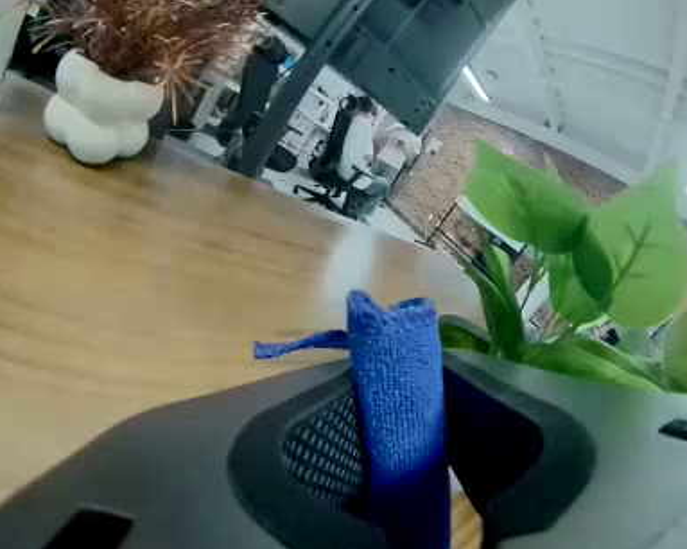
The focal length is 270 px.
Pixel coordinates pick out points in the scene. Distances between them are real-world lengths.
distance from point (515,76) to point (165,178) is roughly 3.86 m
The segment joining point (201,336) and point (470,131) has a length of 4.21 m.
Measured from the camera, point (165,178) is 0.27 m away.
